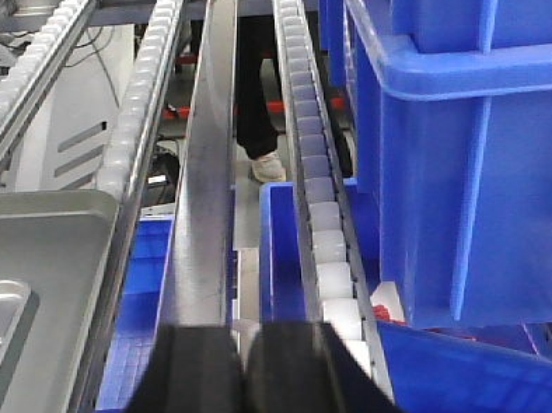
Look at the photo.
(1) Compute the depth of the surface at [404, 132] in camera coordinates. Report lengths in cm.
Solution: ~35.2cm
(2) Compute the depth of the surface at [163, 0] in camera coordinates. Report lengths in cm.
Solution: ~104.6cm
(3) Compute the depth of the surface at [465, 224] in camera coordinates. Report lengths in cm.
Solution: ~36.3cm
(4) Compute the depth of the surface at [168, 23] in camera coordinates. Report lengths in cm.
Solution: ~92.8cm
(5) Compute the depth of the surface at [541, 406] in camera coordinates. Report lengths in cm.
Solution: ~90.8cm
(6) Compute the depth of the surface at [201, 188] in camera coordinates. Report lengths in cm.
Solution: ~51.6cm
